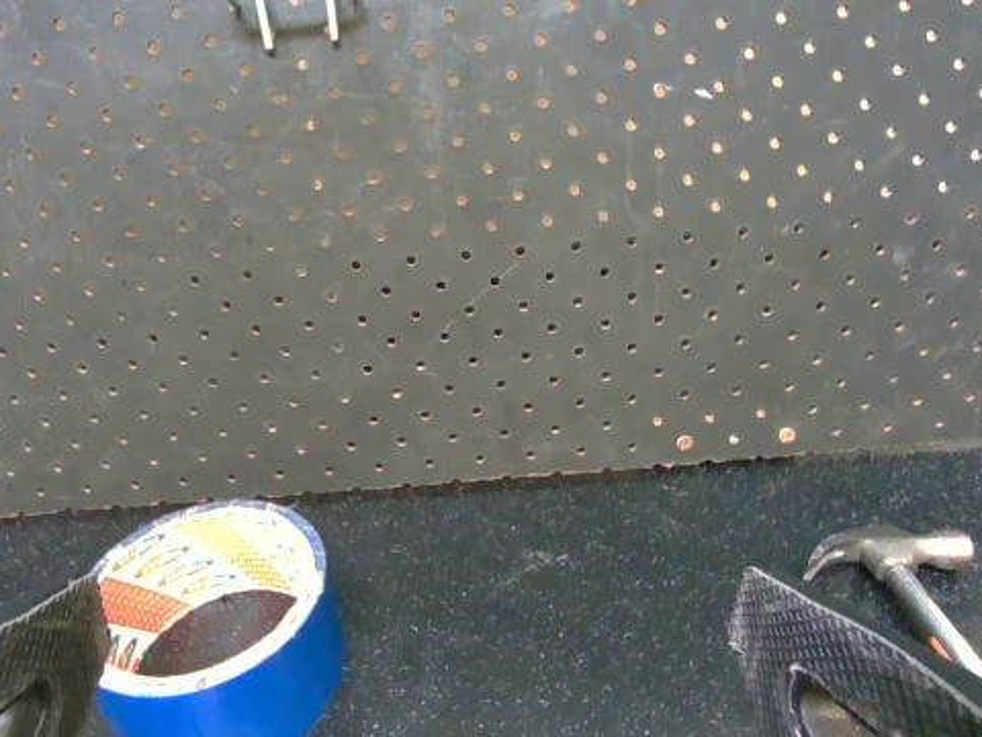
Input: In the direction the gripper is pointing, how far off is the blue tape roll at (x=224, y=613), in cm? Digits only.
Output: 13.2
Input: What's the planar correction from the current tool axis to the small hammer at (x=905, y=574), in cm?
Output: 18.7 to the right; 11.7 down
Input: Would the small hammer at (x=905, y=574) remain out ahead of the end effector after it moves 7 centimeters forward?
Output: Yes.
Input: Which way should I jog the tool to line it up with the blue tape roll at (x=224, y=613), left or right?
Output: left
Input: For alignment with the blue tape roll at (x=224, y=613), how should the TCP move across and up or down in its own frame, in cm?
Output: 8.8 to the left; 15.5 down
